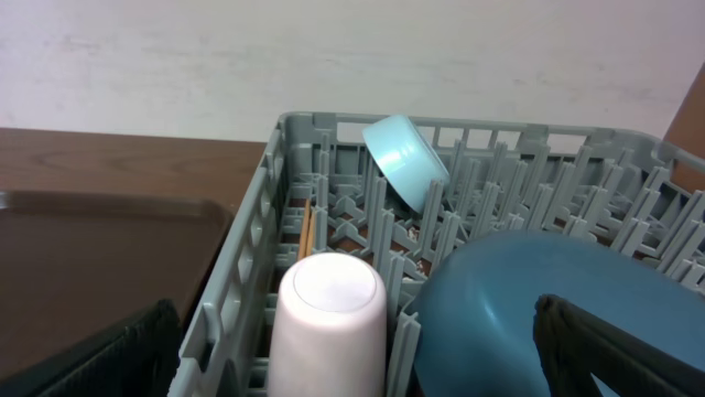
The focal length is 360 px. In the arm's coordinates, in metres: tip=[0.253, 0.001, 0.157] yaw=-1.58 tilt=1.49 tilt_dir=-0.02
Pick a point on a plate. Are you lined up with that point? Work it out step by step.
Plate: pixel (497, 292)
Spot straight below the gripper: below the picture
Gap right in the picture ≈ 0.086 m
Gap up in the picture ≈ 0.084 m
Picture right, in the arm's axes = (cos(yaw), sin(yaw)) = (cos(-1.58), sin(-1.58)) = (-0.009, -1.000)
Picture up, in the arm's axes = (-sin(yaw), cos(yaw)) = (1.000, -0.009)
Move = gap right × picture right + gap up × picture up = 0.086 × (-0.009, -1.000) + 0.084 × (1.000, -0.009) = (0.083, -0.087) m
Goal = tip + move = (0.253, 0.001) + (0.083, -0.087) = (0.336, -0.086) m
Distance to move = √(0.083² + (-0.087)²) = 0.120 m
Lined up (within 0.02 m)? 0.120 ≥ 0.02, so no
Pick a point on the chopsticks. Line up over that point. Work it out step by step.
Chopsticks: pixel (306, 231)
Spot straight below the gripper: below the picture
Gap right in the picture ≈ -0.039 m
Gap up in the picture ≈ 0.241 m
Picture right, in the arm's axes = (cos(yaw), sin(yaw)) = (cos(-1.58), sin(-1.58)) = (-0.009, -1.000)
Picture up, in the arm's axes = (-sin(yaw), cos(yaw)) = (1.000, -0.009)
Move = gap right × picture right + gap up × picture up = -0.039 × (-0.009, -1.000) + 0.241 × (1.000, -0.009) = (0.241, 0.037) m
Goal = tip + move = (0.253, 0.001) + (0.241, 0.037) = (0.494, 0.038) m
Distance to move = √(0.241² + 0.037²) = 0.244 m
Already lined up (within 0.02 m)? 0.244 ≥ 0.02, so no
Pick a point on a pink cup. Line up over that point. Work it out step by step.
Pink cup: pixel (328, 320)
Spot straight below the gripper: below the picture
Gap right in the picture ≈ -0.007 m
Gap up in the picture ≈ 0.054 m
Picture right, in the arm's axes = (cos(yaw), sin(yaw)) = (cos(-1.58), sin(-1.58)) = (-0.009, -1.000)
Picture up, in the arm's axes = (-sin(yaw), cos(yaw)) = (1.000, -0.009)
Move = gap right × picture right + gap up × picture up = -0.007 × (-0.009, -1.000) + 0.054 × (1.000, -0.009) = (0.054, 0.007) m
Goal = tip + move = (0.253, 0.001) + (0.054, 0.007) = (0.307, 0.008) m
Distance to move = √(0.054² + 0.007²) = 0.054 m
Already lined up (within 0.02 m)? 0.054 ≥ 0.02, so no
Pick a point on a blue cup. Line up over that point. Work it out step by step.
Blue cup: pixel (407, 160)
Spot straight below the gripper: below the picture
Gap right in the picture ≈ 0.060 m
Gap up in the picture ≈ 0.264 m
Picture right, in the arm's axes = (cos(yaw), sin(yaw)) = (cos(-1.58), sin(-1.58)) = (-0.009, -1.000)
Picture up, in the arm's axes = (-sin(yaw), cos(yaw)) = (1.000, -0.009)
Move = gap right × picture right + gap up × picture up = 0.060 × (-0.009, -1.000) + 0.264 × (1.000, -0.009) = (0.263, -0.062) m
Goal = tip + move = (0.253, 0.001) + (0.263, -0.062) = (0.516, -0.061) m
Distance to move = √(0.263² + (-0.062)²) = 0.270 m
Already lined up (within 0.02 m)? 0.270 ≥ 0.02, so no
